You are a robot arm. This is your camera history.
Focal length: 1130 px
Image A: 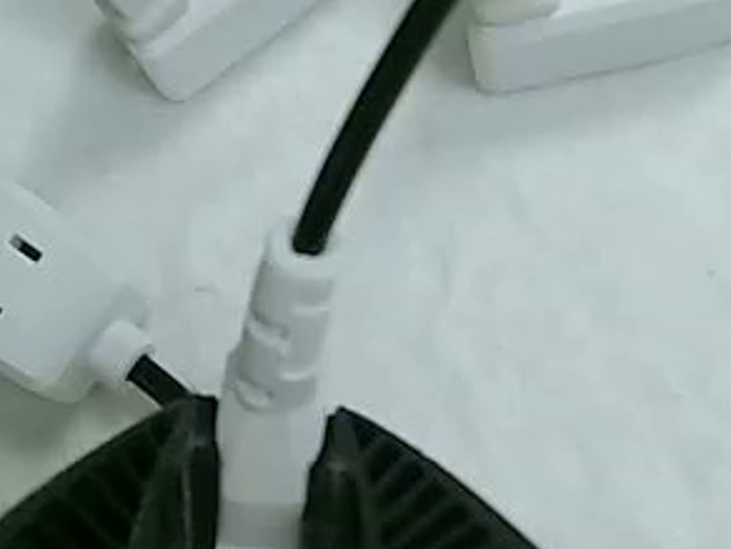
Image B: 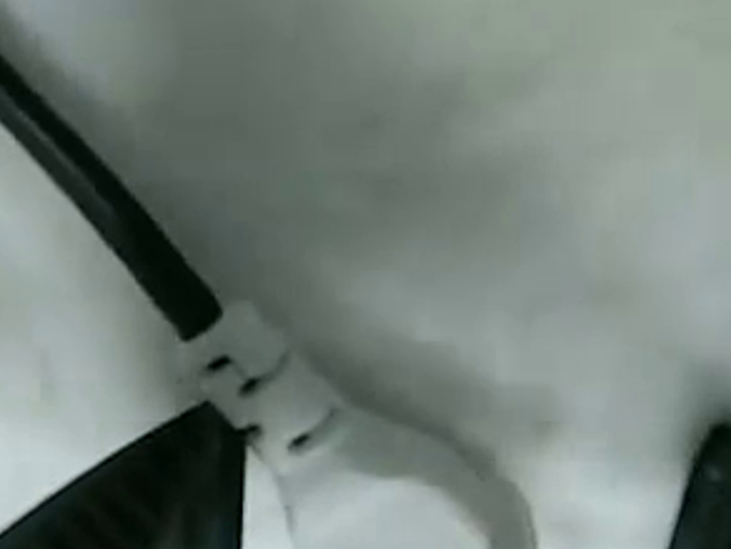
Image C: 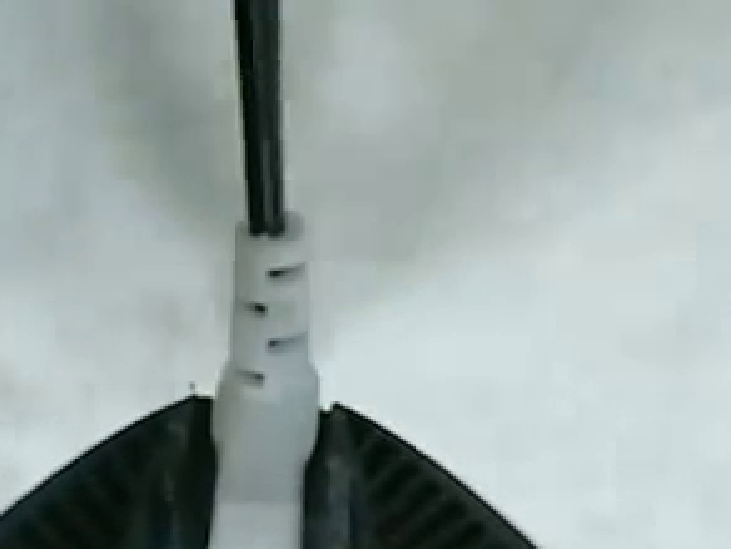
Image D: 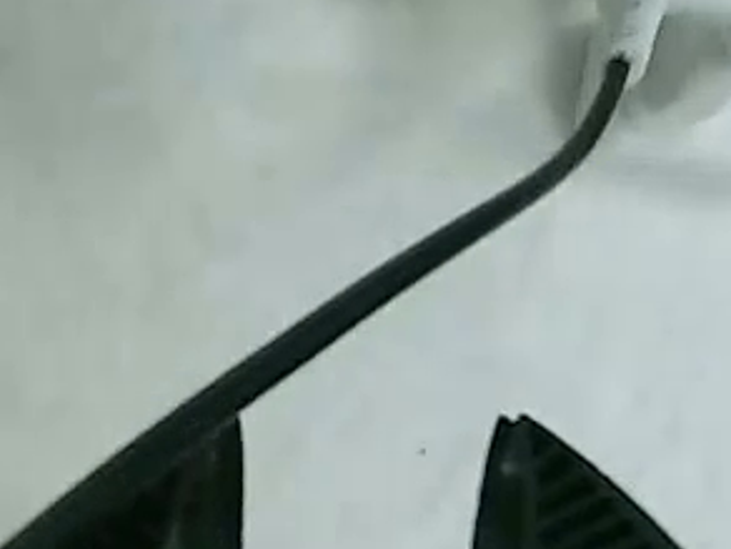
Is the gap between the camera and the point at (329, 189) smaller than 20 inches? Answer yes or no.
Yes.
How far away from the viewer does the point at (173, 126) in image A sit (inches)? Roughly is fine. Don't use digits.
Nine inches.
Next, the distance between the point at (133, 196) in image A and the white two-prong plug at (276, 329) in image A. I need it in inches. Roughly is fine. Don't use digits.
Four inches.
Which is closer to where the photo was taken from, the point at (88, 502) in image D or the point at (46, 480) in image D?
The point at (88, 502) in image D.
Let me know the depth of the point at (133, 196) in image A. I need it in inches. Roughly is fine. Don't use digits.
Nine inches.
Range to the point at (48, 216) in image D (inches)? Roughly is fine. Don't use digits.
Eight inches.
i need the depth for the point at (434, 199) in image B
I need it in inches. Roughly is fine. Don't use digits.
Four inches.
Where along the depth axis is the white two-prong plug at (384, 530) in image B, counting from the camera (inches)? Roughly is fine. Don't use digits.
Five inches.
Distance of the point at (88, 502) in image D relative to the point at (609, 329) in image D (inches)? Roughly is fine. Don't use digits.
Six inches.
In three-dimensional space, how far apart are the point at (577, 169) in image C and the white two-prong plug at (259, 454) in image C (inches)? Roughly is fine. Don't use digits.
Two inches.
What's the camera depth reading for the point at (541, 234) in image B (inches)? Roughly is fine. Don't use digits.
Four inches.
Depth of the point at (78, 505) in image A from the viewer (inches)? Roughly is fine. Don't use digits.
Four inches.
